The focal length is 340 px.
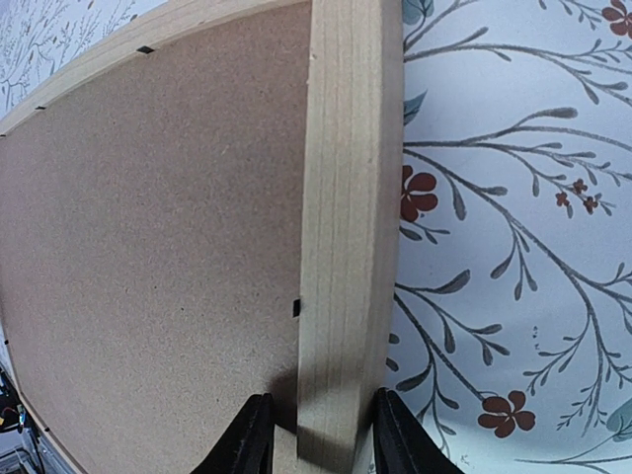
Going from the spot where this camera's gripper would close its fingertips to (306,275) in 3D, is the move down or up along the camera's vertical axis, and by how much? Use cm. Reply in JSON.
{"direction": "up", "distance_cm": 4.2}

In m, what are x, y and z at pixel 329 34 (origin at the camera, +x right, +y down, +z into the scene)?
(0.003, -0.052, 0.077)

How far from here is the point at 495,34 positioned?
7.5 centimetres

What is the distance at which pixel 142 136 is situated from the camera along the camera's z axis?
0.387ft

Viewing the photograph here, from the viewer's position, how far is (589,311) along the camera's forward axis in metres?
0.07

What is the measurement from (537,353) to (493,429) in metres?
0.03

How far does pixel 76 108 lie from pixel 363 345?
181 millimetres

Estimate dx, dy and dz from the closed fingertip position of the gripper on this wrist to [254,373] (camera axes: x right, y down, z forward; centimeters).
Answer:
(-2.3, -0.6, 1.3)

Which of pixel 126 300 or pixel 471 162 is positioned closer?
pixel 471 162

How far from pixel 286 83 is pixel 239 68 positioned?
1.9 centimetres

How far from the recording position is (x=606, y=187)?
0.219 ft

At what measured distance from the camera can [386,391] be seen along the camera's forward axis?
88 mm

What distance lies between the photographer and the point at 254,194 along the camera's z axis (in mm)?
100

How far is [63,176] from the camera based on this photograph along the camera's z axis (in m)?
0.15

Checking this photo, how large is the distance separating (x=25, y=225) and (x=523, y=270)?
0.29 meters

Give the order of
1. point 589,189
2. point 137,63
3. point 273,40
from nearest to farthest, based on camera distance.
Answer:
point 589,189 → point 273,40 → point 137,63

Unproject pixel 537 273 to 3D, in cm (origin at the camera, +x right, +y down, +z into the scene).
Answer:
(6.0, 1.0, 7.8)

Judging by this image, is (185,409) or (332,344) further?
(185,409)

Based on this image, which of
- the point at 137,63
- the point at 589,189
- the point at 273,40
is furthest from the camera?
the point at 137,63

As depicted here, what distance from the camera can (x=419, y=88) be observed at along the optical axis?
3.42 inches

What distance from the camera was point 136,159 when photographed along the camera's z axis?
120 mm

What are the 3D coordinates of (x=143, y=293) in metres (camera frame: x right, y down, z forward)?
(-0.072, 0.024, 0.125)

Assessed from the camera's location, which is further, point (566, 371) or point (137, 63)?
point (137, 63)

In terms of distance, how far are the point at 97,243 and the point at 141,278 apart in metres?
0.04

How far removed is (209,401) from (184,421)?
0.083ft

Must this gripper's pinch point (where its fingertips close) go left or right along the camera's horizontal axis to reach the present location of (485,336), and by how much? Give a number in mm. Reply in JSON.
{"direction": "right", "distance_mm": 47}

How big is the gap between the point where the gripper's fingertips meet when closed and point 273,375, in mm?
20
